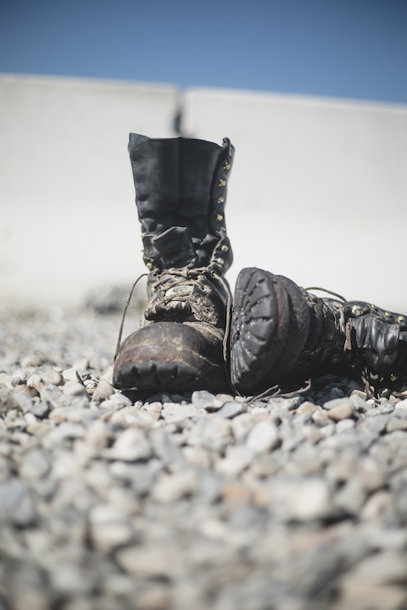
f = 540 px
**Depth to the upright boot at pixel (179,265), please. (in inches)**
about 26.1 inches

**How big is the depth gap between the lugged rubber outsole at pixel (266,329) and the point at (126,497)? (in inches)**
about 4.5 inches

**Is the boot shaft at pixel (182,200) more in the foreground than the point at (354,516)?**
no

**In this picture, how far from the camera is the point at (270,388)? (in inches)**
about 21.1 inches

**Tell me the distance from the viewpoint to the point at (146,346). (in inches)**
about 20.8 inches

